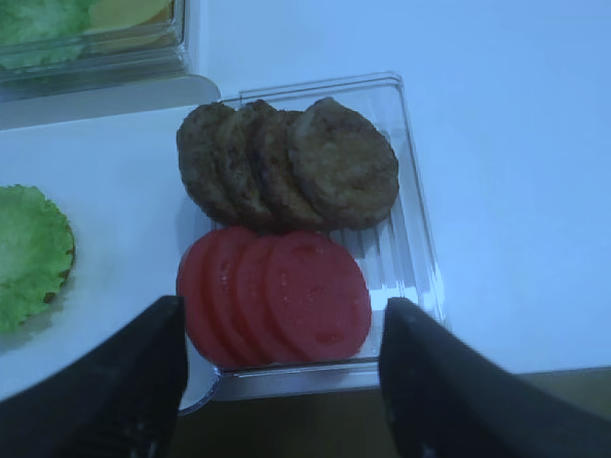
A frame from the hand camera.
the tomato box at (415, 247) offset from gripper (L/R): 0.09 metres right.
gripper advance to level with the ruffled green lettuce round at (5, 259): 0.22 metres.
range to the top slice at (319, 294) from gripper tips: 0.18 metres.
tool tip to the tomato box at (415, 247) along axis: 0.21 metres.
